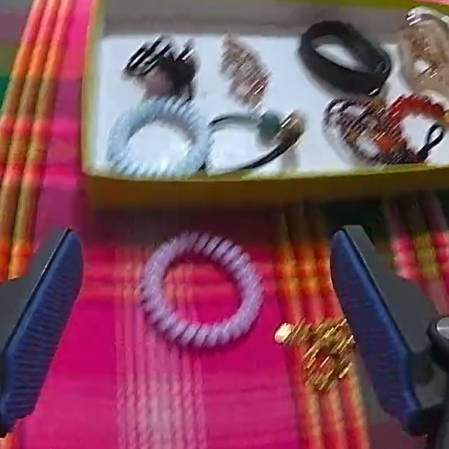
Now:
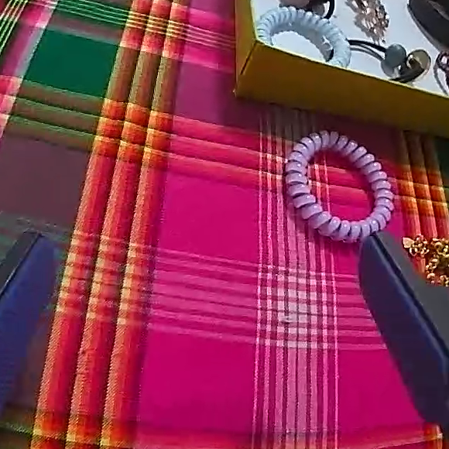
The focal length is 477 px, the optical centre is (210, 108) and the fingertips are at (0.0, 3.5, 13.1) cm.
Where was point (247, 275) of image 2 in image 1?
[107, 391]
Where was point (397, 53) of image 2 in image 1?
[270, 122]
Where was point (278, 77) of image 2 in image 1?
[126, 191]
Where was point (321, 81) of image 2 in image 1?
[164, 190]
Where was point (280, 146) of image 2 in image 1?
[139, 255]
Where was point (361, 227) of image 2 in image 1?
[222, 330]
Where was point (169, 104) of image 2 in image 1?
[29, 232]
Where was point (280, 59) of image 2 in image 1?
[113, 180]
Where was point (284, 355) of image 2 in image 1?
out of view
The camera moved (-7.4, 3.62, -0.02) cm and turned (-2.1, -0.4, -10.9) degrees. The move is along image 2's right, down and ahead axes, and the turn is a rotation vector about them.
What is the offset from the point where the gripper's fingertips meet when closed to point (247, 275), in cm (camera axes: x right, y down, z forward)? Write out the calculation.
In image 1: (107, 391)
Lens distortion: too large to triangulate
Depth: about 17.0 cm
Right of the camera: about 1.4 cm
Down from the camera: about 6.2 cm
From the fingertips = (right, down, depth) - fingertips = (1.4, 6.2, 17.0) - (0.0, 3.5, 13.1) = (1.4, 2.7, 3.9) cm
Between the fingers? no
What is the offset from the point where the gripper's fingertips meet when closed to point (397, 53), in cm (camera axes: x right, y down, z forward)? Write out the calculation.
In image 1: (270, 122)
Lens distortion: too large to triangulate
Depth: about 26.2 cm
Right of the camera: about 10.9 cm
Down from the camera: about -3.2 cm
From the fingertips = (right, down, depth) - fingertips = (10.9, -3.2, 26.2) - (0.0, 3.5, 13.1) = (10.9, -6.7, 13.1) cm
Between the fingers? no
